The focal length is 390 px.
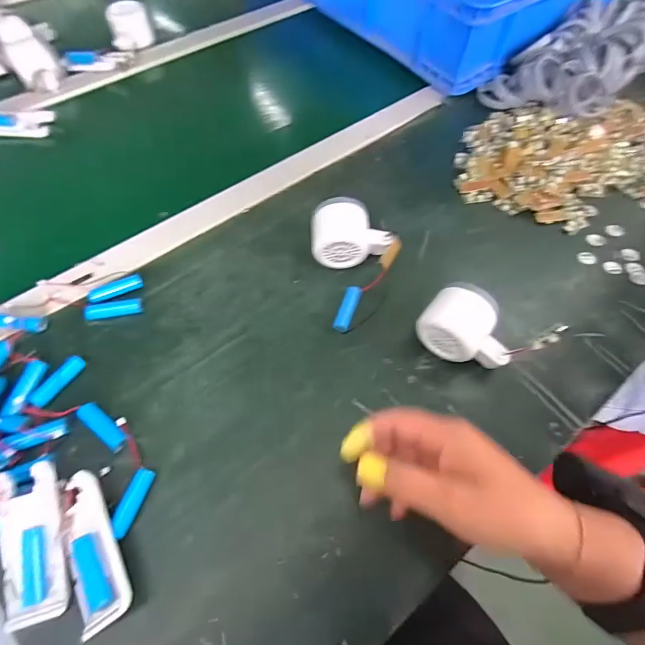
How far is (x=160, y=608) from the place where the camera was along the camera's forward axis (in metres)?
0.281

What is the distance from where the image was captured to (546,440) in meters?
0.342

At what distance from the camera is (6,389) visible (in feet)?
1.141

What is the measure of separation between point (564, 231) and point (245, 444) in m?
0.431

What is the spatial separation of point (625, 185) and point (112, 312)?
2.026 ft

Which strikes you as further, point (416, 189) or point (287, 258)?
point (416, 189)

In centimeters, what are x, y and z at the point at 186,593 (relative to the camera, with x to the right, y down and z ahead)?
(-10.1, 20.0, 28.6)

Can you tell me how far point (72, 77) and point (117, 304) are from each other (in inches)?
16.18

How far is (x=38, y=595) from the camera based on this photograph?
0.274 meters

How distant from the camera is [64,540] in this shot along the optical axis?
0.960 ft

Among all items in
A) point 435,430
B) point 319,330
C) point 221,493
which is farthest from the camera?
point 319,330

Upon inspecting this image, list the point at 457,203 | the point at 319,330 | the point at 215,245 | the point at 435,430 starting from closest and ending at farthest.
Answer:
the point at 435,430 → the point at 319,330 → the point at 215,245 → the point at 457,203

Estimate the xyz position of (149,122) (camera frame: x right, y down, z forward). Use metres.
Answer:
(-0.327, -0.377, 0.729)

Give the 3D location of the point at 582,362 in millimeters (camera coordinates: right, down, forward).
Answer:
(252, 39, 374)

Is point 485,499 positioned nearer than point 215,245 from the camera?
Yes

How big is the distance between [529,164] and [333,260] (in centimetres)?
28.9

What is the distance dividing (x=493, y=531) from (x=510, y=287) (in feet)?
0.866

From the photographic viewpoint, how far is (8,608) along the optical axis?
27.3 cm

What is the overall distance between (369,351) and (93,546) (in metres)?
0.273

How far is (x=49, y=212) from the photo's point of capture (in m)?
0.670

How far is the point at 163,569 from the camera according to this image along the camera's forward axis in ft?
0.960

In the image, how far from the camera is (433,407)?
35.3 cm

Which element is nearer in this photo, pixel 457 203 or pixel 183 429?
pixel 183 429
